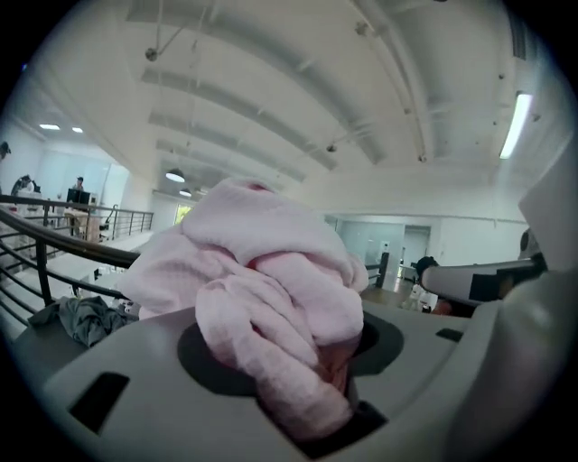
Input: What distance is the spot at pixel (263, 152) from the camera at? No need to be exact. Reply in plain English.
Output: Along the camera's viewing axis, the spot at pixel (263, 152) is 4.0 metres out.
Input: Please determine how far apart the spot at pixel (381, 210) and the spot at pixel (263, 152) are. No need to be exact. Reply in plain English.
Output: In the real scene, the spot at pixel (381, 210) and the spot at pixel (263, 152) are separated by 3.8 metres, point to point.
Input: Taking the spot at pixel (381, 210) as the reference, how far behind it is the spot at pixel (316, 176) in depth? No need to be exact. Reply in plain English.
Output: From the viewpoint, the spot at pixel (316, 176) is farther than the spot at pixel (381, 210) by approximately 1.7 metres.
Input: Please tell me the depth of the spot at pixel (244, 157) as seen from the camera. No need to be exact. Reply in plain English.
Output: The camera sees the spot at pixel (244, 157) at a depth of 3.9 metres.
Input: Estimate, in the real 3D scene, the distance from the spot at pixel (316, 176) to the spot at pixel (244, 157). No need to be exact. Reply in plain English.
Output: The distance from the spot at pixel (316, 176) to the spot at pixel (244, 157) is 2.6 metres.
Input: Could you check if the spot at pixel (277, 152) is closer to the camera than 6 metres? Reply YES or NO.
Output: YES
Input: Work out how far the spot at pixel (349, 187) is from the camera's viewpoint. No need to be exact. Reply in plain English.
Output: The range from the camera to the spot at pixel (349, 187) is 3.7 metres.
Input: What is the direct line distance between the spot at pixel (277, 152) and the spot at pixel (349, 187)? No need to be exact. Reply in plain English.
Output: A straight line from the spot at pixel (277, 152) to the spot at pixel (349, 187) would be 2.4 metres long.
